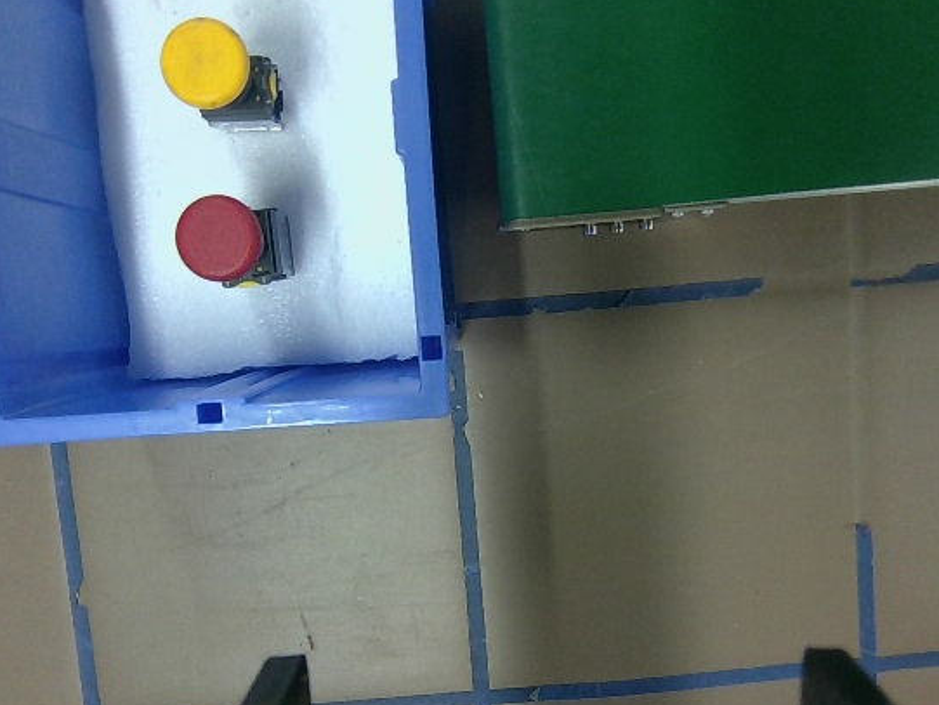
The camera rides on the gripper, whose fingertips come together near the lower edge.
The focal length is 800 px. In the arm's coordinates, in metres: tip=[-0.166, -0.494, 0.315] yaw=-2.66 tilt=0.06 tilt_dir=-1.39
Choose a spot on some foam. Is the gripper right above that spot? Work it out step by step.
Foam: pixel (318, 18)
Spot straight below the gripper: (503, 450)
Error right in the image ≈ -0.094 m
Error up in the image ≈ 0.240 m
Image right, in the arm's axes = (cos(yaw), sin(yaw)) = (cos(-2.66), sin(-2.66)) = (-0.886, -0.463)
Image up, in the arm's axes = (-sin(yaw), cos(yaw)) = (0.463, -0.886)
Move = error right × image right + error up × image up = -0.094 × (-0.886, -0.463) + 0.240 × (0.463, -0.886) = (0.194, -0.169) m
New position = tip + move = (-0.166, -0.494) + (0.194, -0.169) = (0.028, -0.663) m
Distance to move = √(0.194² + (-0.169)²) = 0.257 m
Lined up (within 0.02 m)? 0.257 ≥ 0.02, so no
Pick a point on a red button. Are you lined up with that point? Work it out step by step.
Red button: pixel (217, 235)
Spot straight below the gripper: (503, 450)
Error right in the image ≈ -0.129 m
Error up in the image ≈ 0.117 m
Image right, in the arm's axes = (cos(yaw), sin(yaw)) = (cos(-2.66), sin(-2.66)) = (-0.886, -0.463)
Image up, in the arm's axes = (-sin(yaw), cos(yaw)) = (0.463, -0.886)
Move = error right × image right + error up × image up = -0.129 × (-0.886, -0.463) + 0.117 × (0.463, -0.886) = (0.168, -0.044) m
New position = tip + move = (-0.166, -0.494) + (0.168, -0.044) = (0.002, -0.538) m
Distance to move = √(0.168² + (-0.044)²) = 0.174 m
Lined up (within 0.02 m)? 0.174 ≥ 0.02, so no
